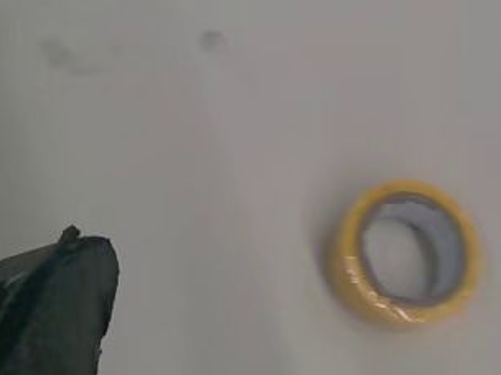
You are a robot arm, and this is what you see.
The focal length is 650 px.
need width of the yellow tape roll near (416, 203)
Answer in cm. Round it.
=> The yellow tape roll near (416, 203) measures 4 cm across.
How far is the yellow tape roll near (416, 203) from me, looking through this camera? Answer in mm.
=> The yellow tape roll near (416, 203) lies at roughly 206 mm from the camera.
